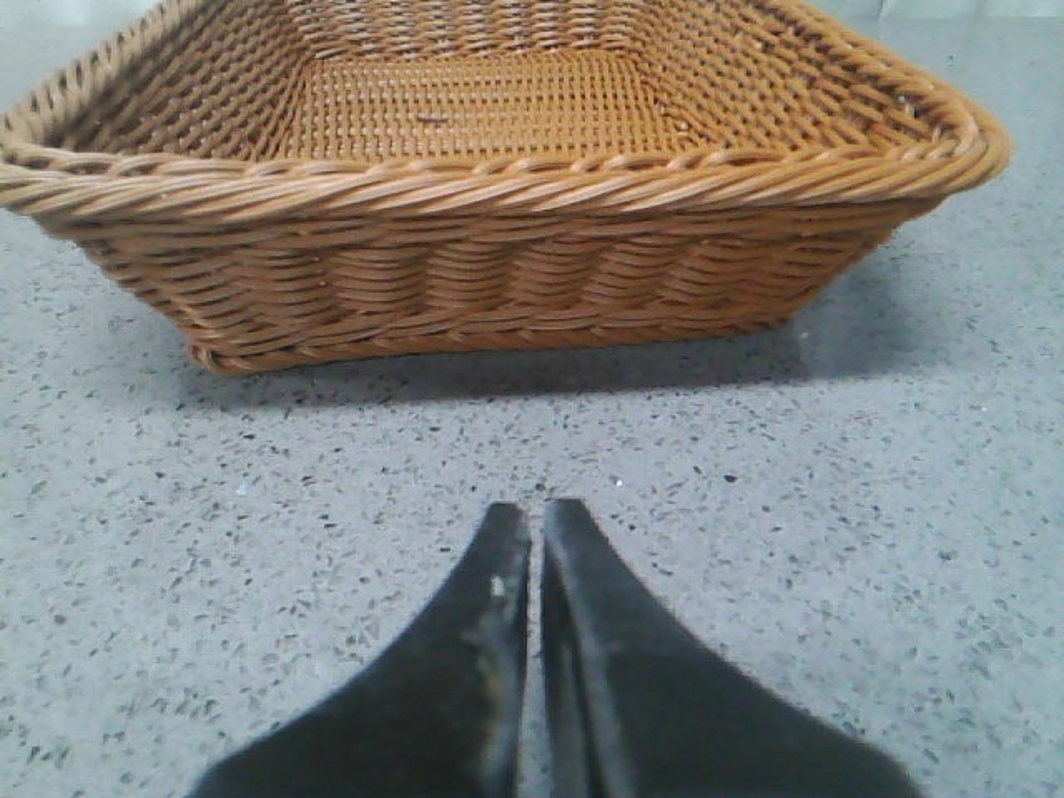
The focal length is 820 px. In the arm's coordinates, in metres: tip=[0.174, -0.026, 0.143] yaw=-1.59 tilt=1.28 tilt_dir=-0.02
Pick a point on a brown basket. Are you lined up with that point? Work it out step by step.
Brown basket: pixel (320, 178)
Spot straight below the gripper: (520, 740)
Offset right in the picture ≈ -0.045 m
Offset up in the picture ≈ 0.085 m
Picture right, in the arm's axes = (cos(yaw), sin(yaw)) = (cos(-1.59), sin(-1.59)) = (-0.019, -1.000)
Picture up, in the arm's axes = (-sin(yaw), cos(yaw)) = (1.000, -0.019)
Move = offset right × picture right + offset up × picture up = -0.045 × (-0.019, -1.000) + 0.085 × (1.000, -0.019) = (0.086, 0.043) m
Goal = tip + move = (0.174, -0.026) + (0.086, 0.043) = (0.260, 0.017) m
Length of the move = √(0.086² + 0.043²) = 0.096 m
Lined up (within 0.02 m)? 0.096 ≥ 0.02, so no
